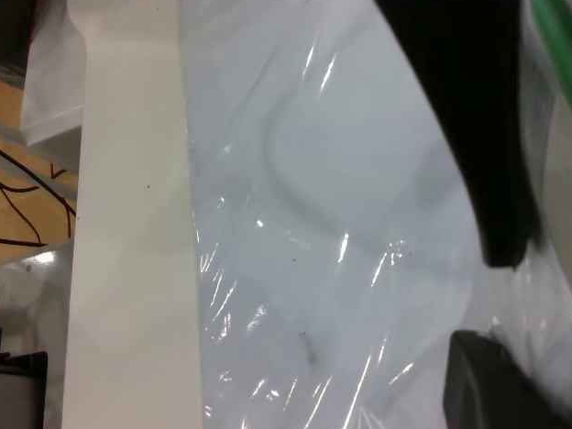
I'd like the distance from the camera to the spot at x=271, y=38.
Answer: 11.6 inches
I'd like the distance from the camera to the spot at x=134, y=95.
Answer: 13.2 inches
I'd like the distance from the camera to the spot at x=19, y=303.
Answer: 26.6 inches
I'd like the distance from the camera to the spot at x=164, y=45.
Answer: 13.2 inches
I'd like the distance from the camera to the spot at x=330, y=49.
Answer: 10.7 inches
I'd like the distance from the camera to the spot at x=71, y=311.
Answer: 12.2 inches
